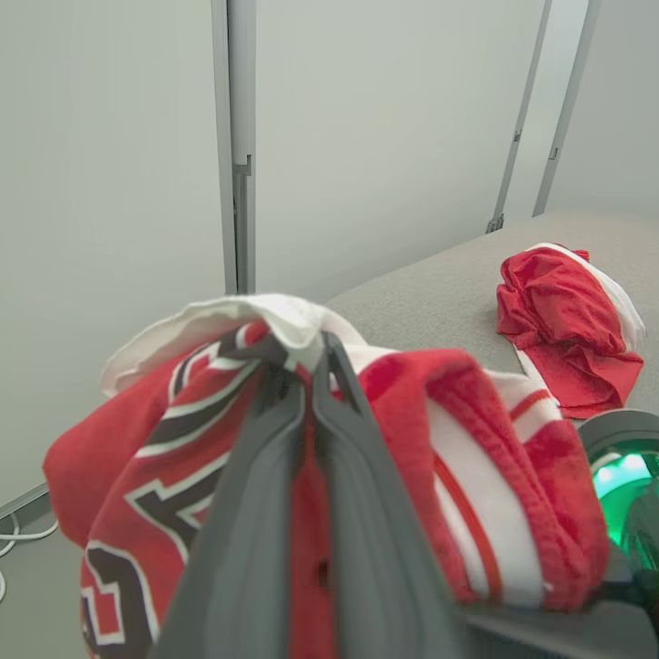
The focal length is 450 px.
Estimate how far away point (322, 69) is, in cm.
75.7
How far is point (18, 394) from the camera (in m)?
0.575
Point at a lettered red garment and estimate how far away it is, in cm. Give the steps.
Location: (569, 321)
Opposite edges: (521, 362), (623, 292)
Apparent size = sqrt((623 - 521)^2 + (362 - 292)^2) = 124 px
Physical size: about 12.1 cm
Depth = focal length * physical size / apparent size = 450 * 12.1 / 124 = 43.9 cm
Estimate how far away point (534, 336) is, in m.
0.474
